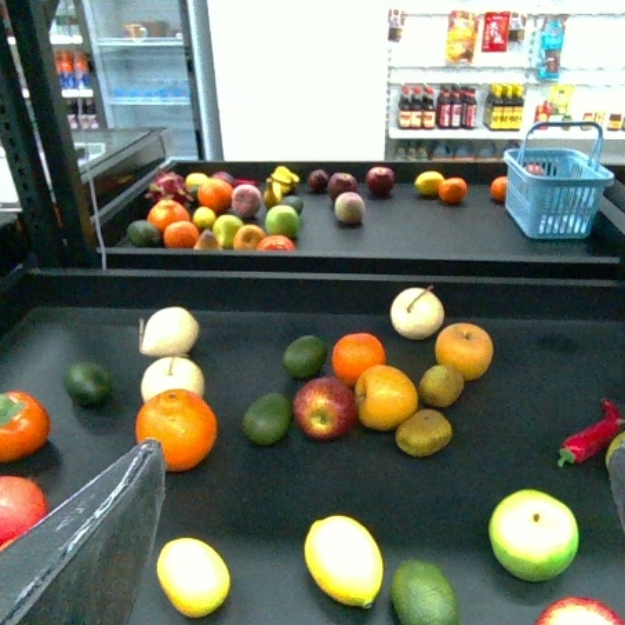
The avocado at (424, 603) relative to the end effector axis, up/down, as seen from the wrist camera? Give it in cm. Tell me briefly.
Looks like 37.3 cm down.
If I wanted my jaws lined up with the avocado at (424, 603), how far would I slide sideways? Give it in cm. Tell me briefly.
Should be 6.7 cm right.
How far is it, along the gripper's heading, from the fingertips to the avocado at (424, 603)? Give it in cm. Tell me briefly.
Something like 22.3 cm.
